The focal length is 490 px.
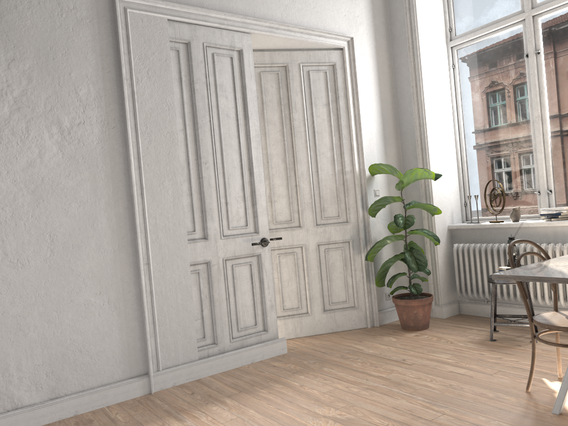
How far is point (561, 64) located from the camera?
4431 millimetres

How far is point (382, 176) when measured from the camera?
5.16m

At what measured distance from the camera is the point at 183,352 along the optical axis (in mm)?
3788

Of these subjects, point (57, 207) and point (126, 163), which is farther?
point (126, 163)

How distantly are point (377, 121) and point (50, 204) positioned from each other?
10.8 ft

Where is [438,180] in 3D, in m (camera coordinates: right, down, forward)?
(1.61, -0.38, 5.12)

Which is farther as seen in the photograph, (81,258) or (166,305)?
(166,305)

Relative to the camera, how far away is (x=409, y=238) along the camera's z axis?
17.5 ft

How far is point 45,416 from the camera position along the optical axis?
3.18 meters

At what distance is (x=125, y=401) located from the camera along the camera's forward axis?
346cm

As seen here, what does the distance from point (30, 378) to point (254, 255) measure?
1.89 m

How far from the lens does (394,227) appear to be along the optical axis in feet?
16.4

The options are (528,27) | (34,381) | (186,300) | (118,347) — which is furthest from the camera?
(528,27)

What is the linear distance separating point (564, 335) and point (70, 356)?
3845 millimetres

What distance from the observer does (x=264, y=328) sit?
4276mm

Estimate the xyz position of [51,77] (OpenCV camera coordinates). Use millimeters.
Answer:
(-1571, -947, 3329)

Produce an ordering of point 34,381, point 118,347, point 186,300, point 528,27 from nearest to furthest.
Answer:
point 34,381
point 118,347
point 186,300
point 528,27

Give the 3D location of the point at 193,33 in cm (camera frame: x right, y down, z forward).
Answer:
(-73, -149, 398)

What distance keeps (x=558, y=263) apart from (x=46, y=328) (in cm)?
324

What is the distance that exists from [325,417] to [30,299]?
6.63 feet

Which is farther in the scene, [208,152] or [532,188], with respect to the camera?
[532,188]

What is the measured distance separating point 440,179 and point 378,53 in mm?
1483

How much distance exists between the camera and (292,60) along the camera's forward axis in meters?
4.82
